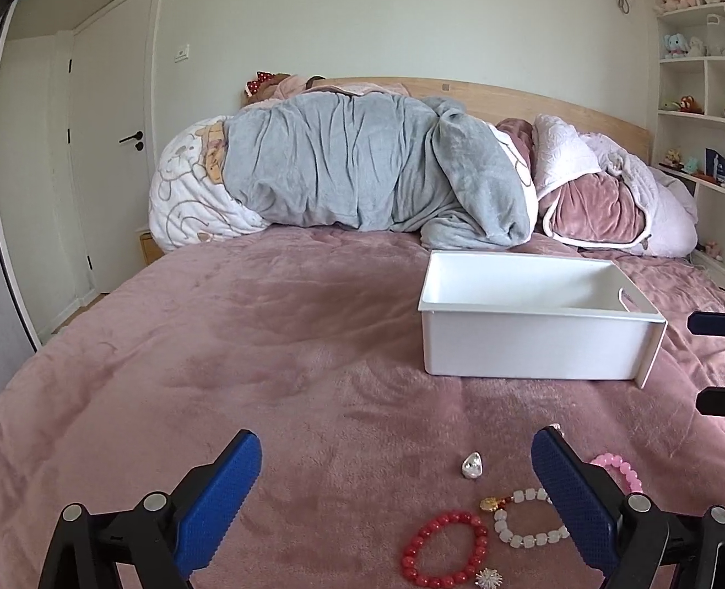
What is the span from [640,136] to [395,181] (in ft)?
4.41

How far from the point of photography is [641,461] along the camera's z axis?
223 mm

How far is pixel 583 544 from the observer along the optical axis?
0.05 metres

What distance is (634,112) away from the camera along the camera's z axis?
3.523 feet

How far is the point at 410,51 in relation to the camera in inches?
46.39

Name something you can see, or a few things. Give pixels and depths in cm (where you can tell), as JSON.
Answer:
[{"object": "red bead bracelet", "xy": [445, 550]}, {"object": "small silver snowflake charm", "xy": [490, 581], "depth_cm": 16.3}, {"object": "white bin", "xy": [528, 351], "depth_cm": 34.2}, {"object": "silver pendant", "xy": [473, 465], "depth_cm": 26.4}, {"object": "gold charm", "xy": [489, 504], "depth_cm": 22.5}, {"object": "pink bead bracelet", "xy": [619, 467]}]

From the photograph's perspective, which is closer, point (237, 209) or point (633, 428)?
point (633, 428)

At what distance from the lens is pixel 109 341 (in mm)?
439

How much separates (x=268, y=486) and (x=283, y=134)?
85.1 centimetres

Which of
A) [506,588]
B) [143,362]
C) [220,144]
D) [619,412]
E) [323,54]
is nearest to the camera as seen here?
[506,588]

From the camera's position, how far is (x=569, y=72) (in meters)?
1.08

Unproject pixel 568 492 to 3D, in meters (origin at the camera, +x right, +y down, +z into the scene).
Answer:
(0.056, 0.053, 0.068)

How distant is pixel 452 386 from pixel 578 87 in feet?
5.13

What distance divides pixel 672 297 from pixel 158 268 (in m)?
1.30

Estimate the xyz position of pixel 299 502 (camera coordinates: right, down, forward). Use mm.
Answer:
(-57, 172, 242)

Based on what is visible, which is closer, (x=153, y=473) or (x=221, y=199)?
(x=153, y=473)

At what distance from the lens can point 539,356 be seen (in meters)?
0.34

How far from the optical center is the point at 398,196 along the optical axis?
88.5 centimetres
